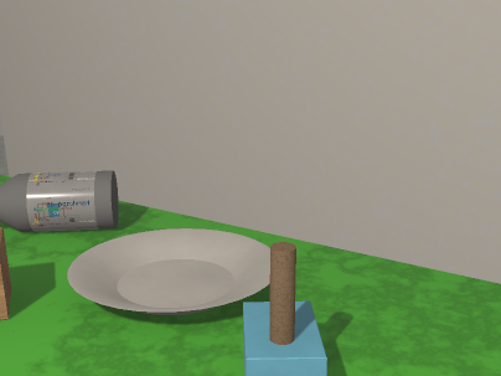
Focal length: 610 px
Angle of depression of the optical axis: 16°
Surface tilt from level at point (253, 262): 23°
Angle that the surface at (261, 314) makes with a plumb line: 90°
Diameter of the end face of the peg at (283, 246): 13 mm
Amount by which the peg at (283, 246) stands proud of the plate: 52 mm
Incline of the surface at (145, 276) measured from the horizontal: 0°
